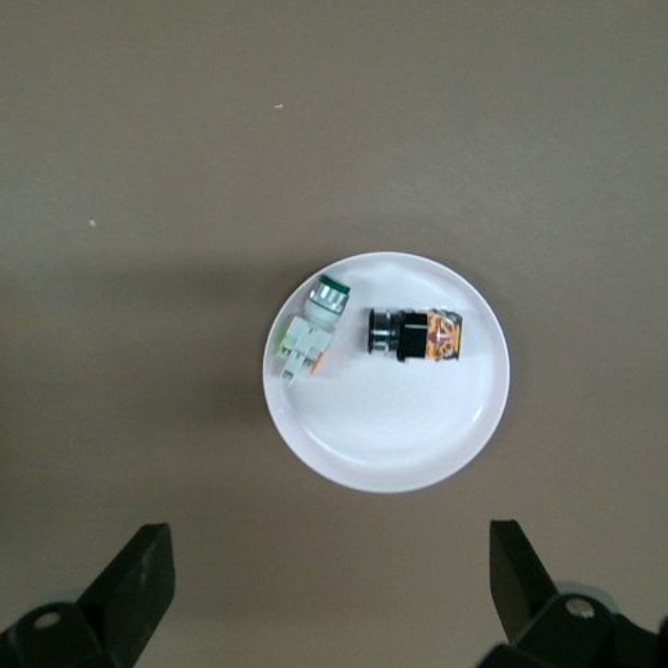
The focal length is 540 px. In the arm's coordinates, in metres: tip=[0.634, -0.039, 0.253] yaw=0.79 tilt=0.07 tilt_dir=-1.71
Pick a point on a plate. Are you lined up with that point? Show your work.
Plate: at (377, 423)
Spot straight below the gripper: (366, 361)
Offset right in the image ≈ 0.008 m
Offset up in the image ≈ -0.051 m
Image right, in the arm's axes = (cos(yaw), sin(yaw)) = (cos(0.79), sin(0.79)) = (0.704, 0.710)
Image up, in the arm's axes = (-sin(yaw), cos(yaw)) = (-0.710, 0.704)
Move = offset right * image right + offset up * image up = 0.008 * (0.704, 0.710) + (-0.051) * (-0.710, 0.704) = (0.042, -0.030) m
New position = tip + move = (0.634, -0.039) + (0.042, -0.030) = (0.676, -0.069) m
Distance to move = sqrt(0.042^2 + (-0.030)^2) = 0.052 m
Lined up (within 0.02 m)? 0.052 >= 0.02, so no
